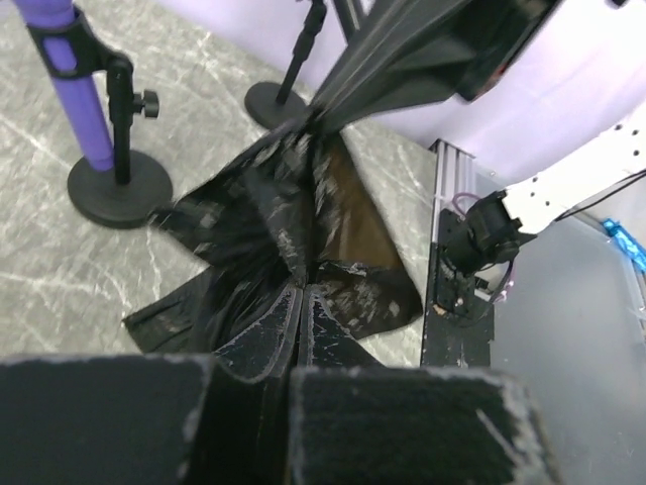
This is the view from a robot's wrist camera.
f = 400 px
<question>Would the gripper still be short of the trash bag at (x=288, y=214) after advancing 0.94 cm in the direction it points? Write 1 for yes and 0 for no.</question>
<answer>1</answer>
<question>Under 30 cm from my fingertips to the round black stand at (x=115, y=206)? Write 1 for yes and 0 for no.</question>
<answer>0</answer>
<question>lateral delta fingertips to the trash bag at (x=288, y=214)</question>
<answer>Left 0.7 cm</answer>
